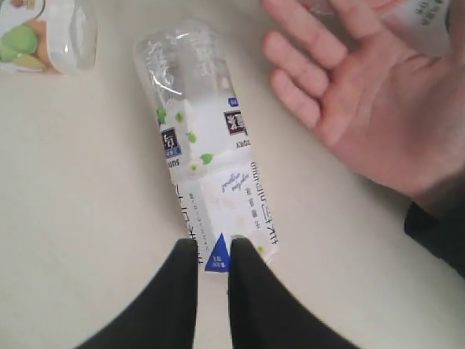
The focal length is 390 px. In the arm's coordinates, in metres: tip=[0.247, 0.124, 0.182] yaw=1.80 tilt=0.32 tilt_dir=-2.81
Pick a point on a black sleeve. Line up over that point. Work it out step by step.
Black sleeve: pixel (443, 235)
Spot straight below the gripper: (214, 204)
Error right in the image ≈ 0.131 m
Error up in the image ≈ -0.011 m
Image right, in the arm's axes = (cos(yaw), sin(yaw)) = (cos(1.80), sin(1.80)) = (-0.227, 0.974)
Image up, in the arm's axes = (-sin(yaw), cos(yaw)) = (-0.974, -0.227)
Move = error right × image right + error up × image up = 0.131 × (-0.227, 0.974) + (-0.011) × (-0.974, -0.227) = (-0.019, 0.130) m
New position = tip + move = (0.247, 0.124) + (-0.019, 0.130) = (0.228, 0.254) m
Distance to move = √((-0.019)² + 0.130²) = 0.131 m
Lined up already (within 0.02 m)? 0.131 ≥ 0.02, so no
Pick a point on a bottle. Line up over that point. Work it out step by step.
Bottle: pixel (180, 60)
Spot straight below the gripper: (214, 204)
Error right in the image ≈ -0.025 m
Error up in the image ≈ 0.093 m
Image right, in the arm's axes = (cos(yaw), sin(yaw)) = (cos(1.80), sin(1.80)) = (-0.227, 0.974)
Image up, in the arm's axes = (-sin(yaw), cos(yaw)) = (-0.974, -0.227)
Move = error right × image right + error up × image up = -0.025 × (-0.227, 0.974) + 0.093 × (-0.974, -0.227) = (-0.085, -0.045) m
New position = tip + move = (0.247, 0.124) + (-0.085, -0.045) = (0.162, 0.079) m
Distance to move = √((-0.085)² + (-0.045)²) = 0.096 m
Lined up already (within 0.02 m)? 0.096 ≥ 0.02, so no
